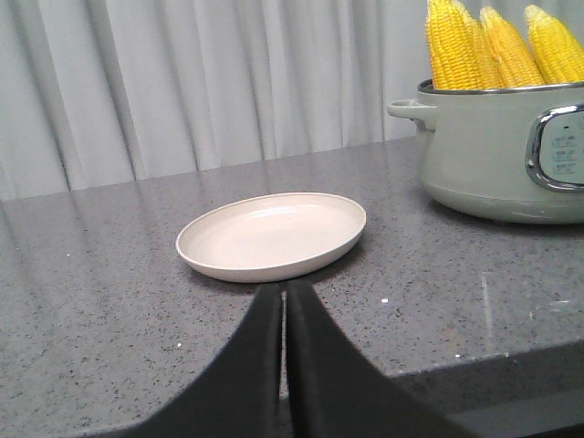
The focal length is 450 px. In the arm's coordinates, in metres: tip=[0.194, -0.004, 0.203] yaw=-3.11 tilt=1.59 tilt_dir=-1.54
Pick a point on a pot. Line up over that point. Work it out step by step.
Pot: pixel (504, 152)
Where the gripper would land: below the picture
Offset right in the picture ≈ 0.197 m
Offset up in the picture ≈ 0.292 m
Picture right, in the arm's axes = (cos(yaw), sin(yaw)) = (cos(-3.11), sin(-3.11)) = (-1.000, -0.032)
Picture up, in the arm's axes = (-sin(yaw), cos(yaw)) = (0.032, -1.000)
Move = offset right × picture right + offset up × picture up = 0.197 × (-1.000, -0.032) + 0.292 × (0.032, -1.000) = (-0.188, -0.298) m
Goal = tip + move = (0.194, -0.004) + (-0.188, -0.298) = (0.006, -0.302) m
Length of the move = √((-0.188)² + (-0.298)²) = 0.352 m
Lined up already (within 0.02 m)? 0.352 ≥ 0.02, so no
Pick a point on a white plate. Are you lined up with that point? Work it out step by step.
White plate: pixel (272, 237)
Where the gripper would land: below the picture
Offset right in the picture ≈ -0.024 m
Offset up in the picture ≈ 0.348 m
Picture right, in the arm's axes = (cos(yaw), sin(yaw)) = (cos(-3.11), sin(-3.11)) = (-1.000, -0.032)
Picture up, in the arm's axes = (-sin(yaw), cos(yaw)) = (0.032, -1.000)
Move = offset right × picture right + offset up × picture up = -0.024 × (-1.000, -0.032) + 0.348 × (0.032, -1.000) = (0.035, -0.347) m
Goal = tip + move = (0.194, -0.004) + (0.035, -0.347) = (0.229, -0.351) m
Length of the move = √(0.035² + (-0.347)²) = 0.349 m
Lined up (within 0.02 m)? 0.349 ≥ 0.02, so no
